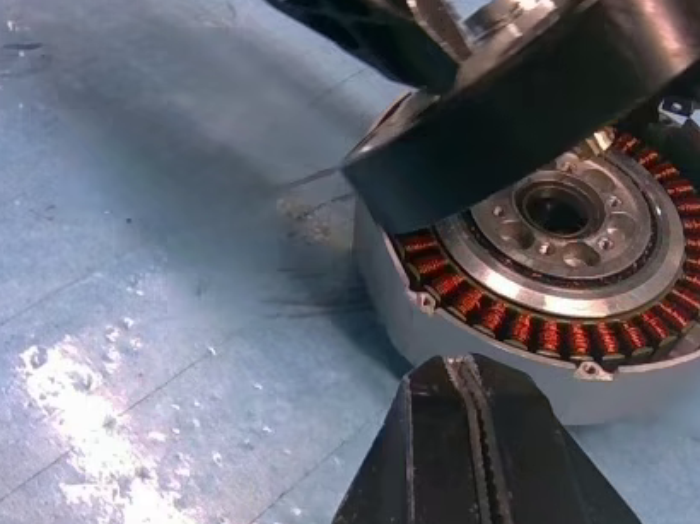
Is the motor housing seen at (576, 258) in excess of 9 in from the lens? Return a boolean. false
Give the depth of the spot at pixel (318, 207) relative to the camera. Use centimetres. ~18.5 cm
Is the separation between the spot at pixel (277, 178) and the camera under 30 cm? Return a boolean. true
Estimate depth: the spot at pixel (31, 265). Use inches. ~6.4 in
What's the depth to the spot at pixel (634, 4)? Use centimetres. ~9.4 cm
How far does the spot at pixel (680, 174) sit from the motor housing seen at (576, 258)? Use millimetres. ~41 mm
